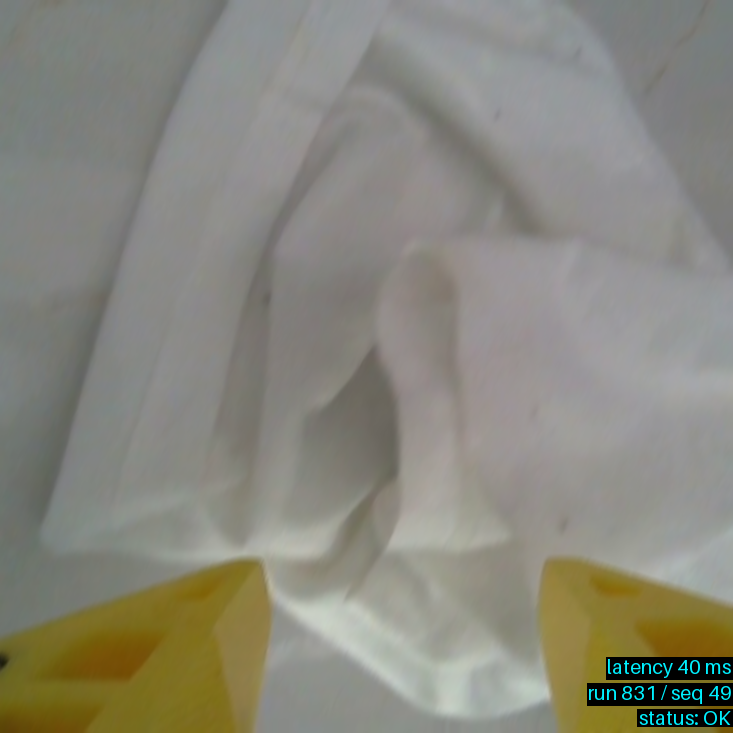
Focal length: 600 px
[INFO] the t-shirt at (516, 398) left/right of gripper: right
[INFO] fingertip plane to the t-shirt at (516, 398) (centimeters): 5.2
